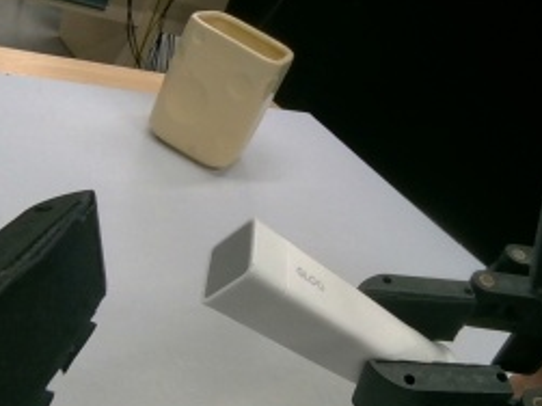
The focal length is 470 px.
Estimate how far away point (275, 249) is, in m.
0.121
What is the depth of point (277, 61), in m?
0.366
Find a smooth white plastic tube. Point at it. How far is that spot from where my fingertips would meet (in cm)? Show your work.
Where the fingertips would meet: pixel (308, 210), depth ≈ 11.4 cm
Smooth white plastic tube: pixel (273, 288), depth ≈ 11.4 cm
Ahead = object depth - fingertip depth = 11.4 - 11.4 = 0.0 cm
Right of the fingertips ≈ -0.8 cm
Down from the fingertips ≈ 1.9 cm
Distance = √(ahead² + right² + down²) = √(0.0² + (-0.8)² + 1.9²) = 2.1 cm
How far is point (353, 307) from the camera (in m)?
0.131
